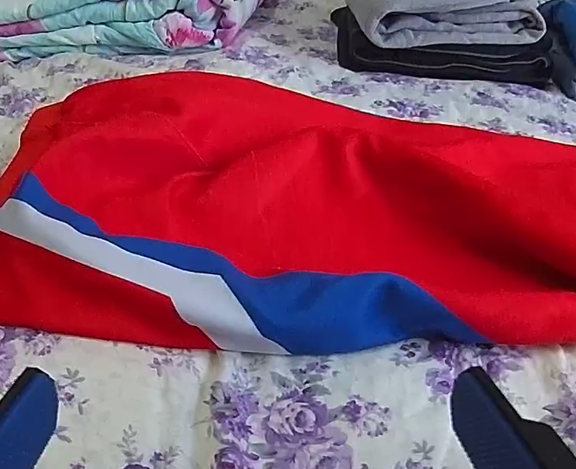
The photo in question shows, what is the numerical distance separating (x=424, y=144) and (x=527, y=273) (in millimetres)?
131

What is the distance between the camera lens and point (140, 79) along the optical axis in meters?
0.309

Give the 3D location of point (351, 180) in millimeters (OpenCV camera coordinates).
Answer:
(39, -33, 292)

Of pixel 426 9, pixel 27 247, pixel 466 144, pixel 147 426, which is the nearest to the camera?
pixel 147 426

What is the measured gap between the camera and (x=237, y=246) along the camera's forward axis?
255mm

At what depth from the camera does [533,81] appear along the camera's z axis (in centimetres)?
52.3

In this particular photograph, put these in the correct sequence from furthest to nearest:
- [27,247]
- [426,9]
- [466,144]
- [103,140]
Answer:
[426,9] → [466,144] → [103,140] → [27,247]

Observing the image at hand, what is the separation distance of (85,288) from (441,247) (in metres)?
0.197

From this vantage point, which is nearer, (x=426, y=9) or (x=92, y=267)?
(x=92, y=267)

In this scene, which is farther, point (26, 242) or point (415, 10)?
point (415, 10)

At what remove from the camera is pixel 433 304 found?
21.2 cm

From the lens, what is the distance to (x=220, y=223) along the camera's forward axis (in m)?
0.261

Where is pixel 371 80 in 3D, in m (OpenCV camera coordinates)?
(0.093, -0.169, 0.509)

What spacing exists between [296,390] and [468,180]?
6.04 inches

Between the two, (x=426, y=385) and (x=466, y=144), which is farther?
(x=466, y=144)

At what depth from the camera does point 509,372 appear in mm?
214

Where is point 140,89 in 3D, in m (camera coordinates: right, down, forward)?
(-0.096, -0.096, 0.299)

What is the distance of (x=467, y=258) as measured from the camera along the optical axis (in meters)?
0.273

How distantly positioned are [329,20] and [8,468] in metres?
0.736

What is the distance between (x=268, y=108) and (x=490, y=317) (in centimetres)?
19.5

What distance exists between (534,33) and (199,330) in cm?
51.9

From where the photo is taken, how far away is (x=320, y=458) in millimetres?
182

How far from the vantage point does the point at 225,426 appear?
0.188m
